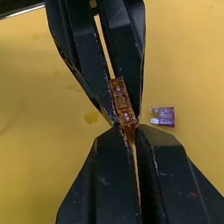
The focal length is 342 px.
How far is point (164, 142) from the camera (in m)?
0.082
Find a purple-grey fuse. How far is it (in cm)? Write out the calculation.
Location: (165, 116)
Opposite edges: (151, 117), (174, 117)
Size in the image = 174 - 151 = 23 px
True size ≈ 1.8 cm
Distance from the camera = focal length · true size / size in the image = 342 · 1.8 / 23 = 26.8 cm
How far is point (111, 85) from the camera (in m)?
0.118
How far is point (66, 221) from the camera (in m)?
0.065
